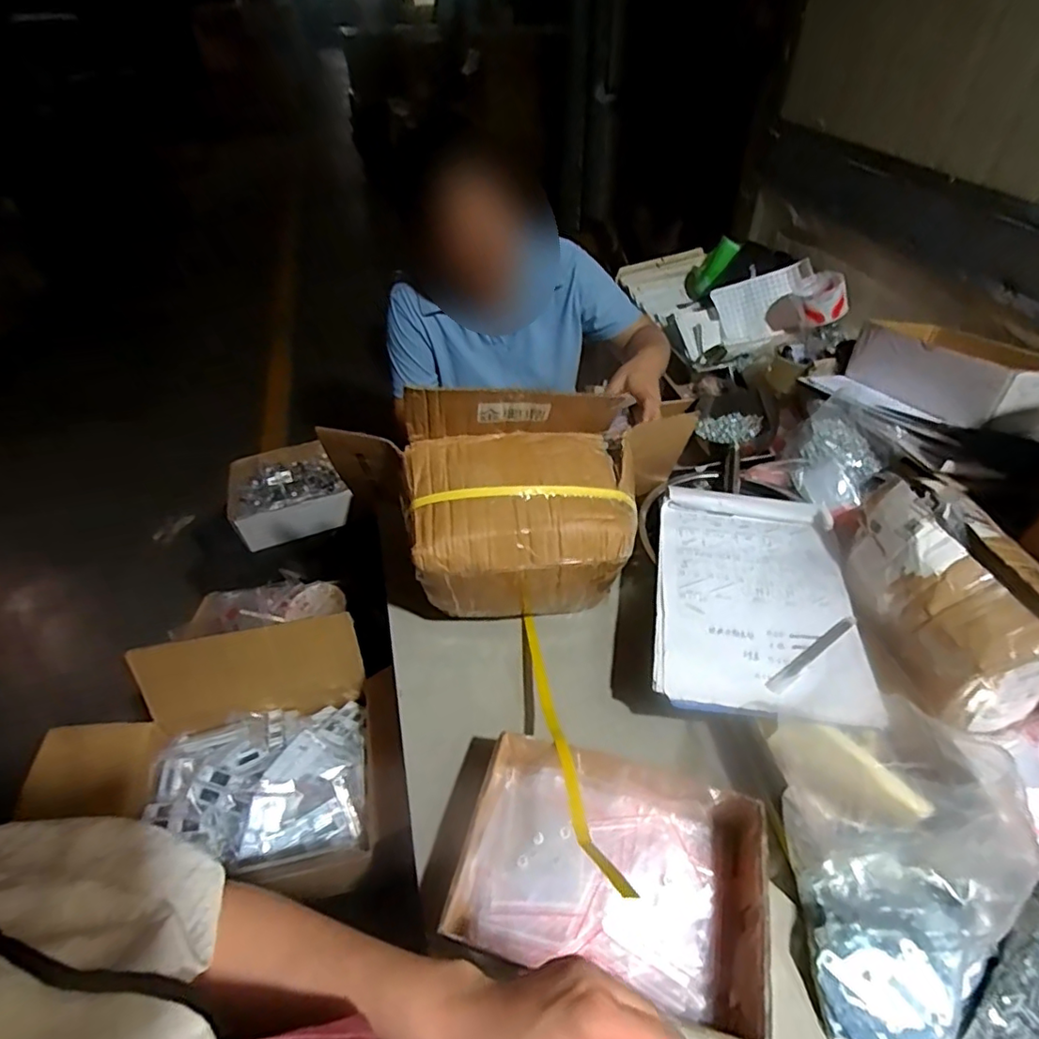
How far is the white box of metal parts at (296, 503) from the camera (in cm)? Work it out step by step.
Edge pixels: (227, 518), (345, 484)
Physical span ≈ 26.7 cm
Span in the image = √((345 - 227)² + (518 - 484)²) = 123 px
Focal length ≈ 570 px
Distance from the camera = focal length · physical span / span in the image = 570 · 26.7 / 123 = 123.7 cm
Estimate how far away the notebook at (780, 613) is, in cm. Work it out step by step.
Edge pixels: (769, 499), (769, 715)
Physical span ≈ 25.2 cm
Span in the image = 715 - 499 = 216 px
Distance from the camera = focal length · physical span / span in the image = 570 · 25.2 / 216 = 66.5 cm
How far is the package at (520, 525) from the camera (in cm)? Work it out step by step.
Edge pixels: (406, 525), (635, 525)
Physical span ≈ 27.3 cm
Span in the image = 635 - 406 = 229 px
Distance from the camera = focal length · physical span / span in the image = 570 · 27.3 / 229 = 68.0 cm
